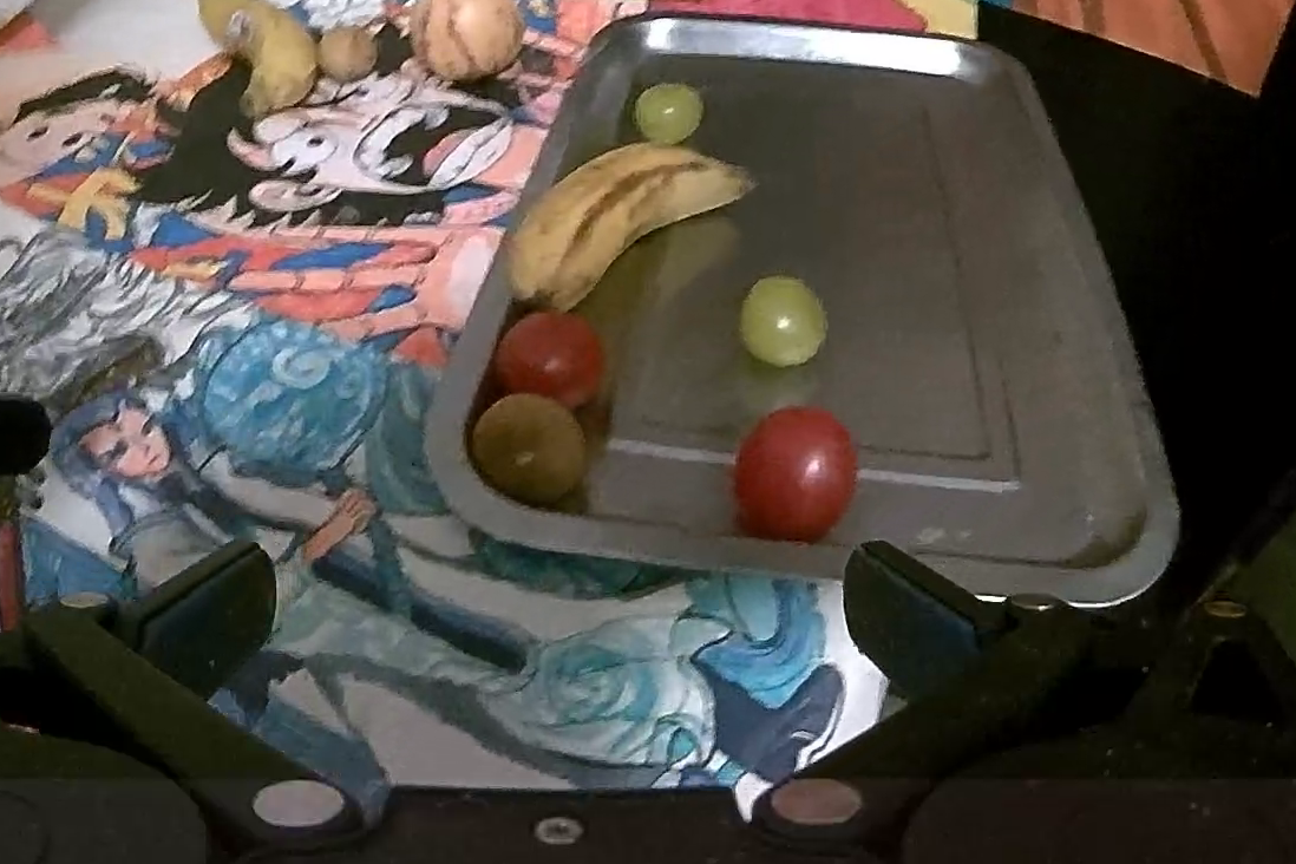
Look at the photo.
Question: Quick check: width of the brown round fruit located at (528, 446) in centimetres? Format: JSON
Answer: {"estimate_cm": 3.1}

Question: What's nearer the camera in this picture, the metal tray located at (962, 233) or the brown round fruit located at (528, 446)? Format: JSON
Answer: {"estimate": "brown round fruit"}

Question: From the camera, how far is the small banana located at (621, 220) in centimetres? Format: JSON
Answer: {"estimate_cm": 26.8}

